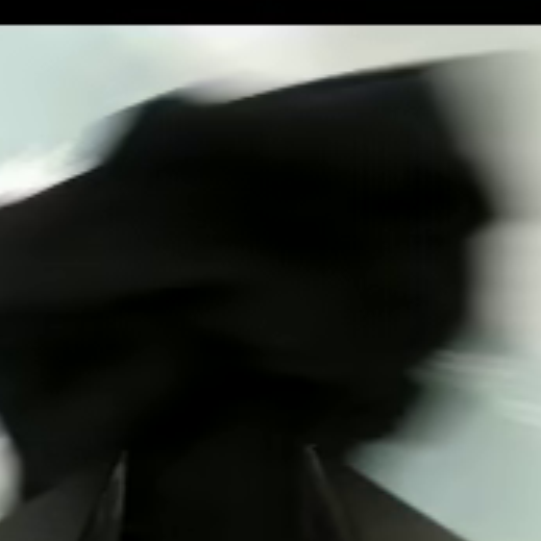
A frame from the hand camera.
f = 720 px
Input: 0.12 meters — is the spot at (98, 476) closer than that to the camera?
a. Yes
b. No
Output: b. No
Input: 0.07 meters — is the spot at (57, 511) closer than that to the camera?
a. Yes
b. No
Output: b. No
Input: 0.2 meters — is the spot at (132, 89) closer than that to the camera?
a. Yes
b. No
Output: b. No
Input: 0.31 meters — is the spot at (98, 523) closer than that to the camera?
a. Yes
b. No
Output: a. Yes
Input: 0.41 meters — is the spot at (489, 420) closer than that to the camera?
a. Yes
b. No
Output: a. Yes
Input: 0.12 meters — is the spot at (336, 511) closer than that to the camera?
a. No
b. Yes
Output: a. No
